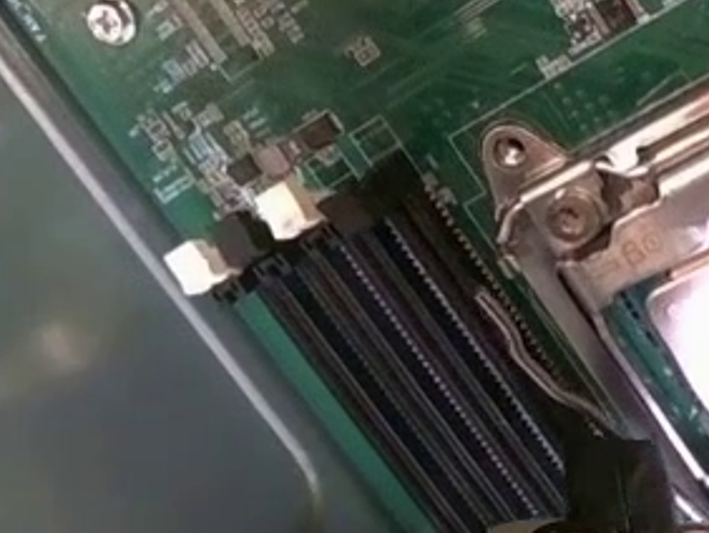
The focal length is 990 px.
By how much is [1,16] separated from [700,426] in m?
0.135

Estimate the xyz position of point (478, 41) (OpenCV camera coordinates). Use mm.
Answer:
(19, -34, 148)

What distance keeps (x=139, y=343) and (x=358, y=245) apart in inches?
1.55

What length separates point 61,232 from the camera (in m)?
0.170

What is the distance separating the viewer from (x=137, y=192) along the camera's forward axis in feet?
0.597

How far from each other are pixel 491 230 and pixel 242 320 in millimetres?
52

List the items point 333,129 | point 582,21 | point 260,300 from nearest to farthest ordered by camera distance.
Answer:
point 582,21 < point 333,129 < point 260,300

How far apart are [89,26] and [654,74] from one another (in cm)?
9.3

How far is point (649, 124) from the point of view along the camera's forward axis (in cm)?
13.9

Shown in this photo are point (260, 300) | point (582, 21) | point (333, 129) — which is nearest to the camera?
point (582, 21)

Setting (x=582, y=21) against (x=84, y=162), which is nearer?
(x=582, y=21)

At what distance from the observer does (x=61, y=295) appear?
0.165 m

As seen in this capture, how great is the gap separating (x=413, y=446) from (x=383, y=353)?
0.82 inches

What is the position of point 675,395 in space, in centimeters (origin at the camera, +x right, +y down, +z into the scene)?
(5.2, 2.1, 15.8)

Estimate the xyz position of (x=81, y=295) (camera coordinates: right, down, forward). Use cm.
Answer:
(-4.2, 0.4, 16.8)

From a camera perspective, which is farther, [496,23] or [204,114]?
[204,114]

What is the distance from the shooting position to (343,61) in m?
0.158

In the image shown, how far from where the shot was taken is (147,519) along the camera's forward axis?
6.26 inches

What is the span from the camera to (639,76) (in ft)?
0.463

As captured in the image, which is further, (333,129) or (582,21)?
(333,129)

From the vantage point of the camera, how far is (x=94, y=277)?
17.1cm

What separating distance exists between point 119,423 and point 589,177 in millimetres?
82

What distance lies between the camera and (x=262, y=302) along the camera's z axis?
0.586 feet
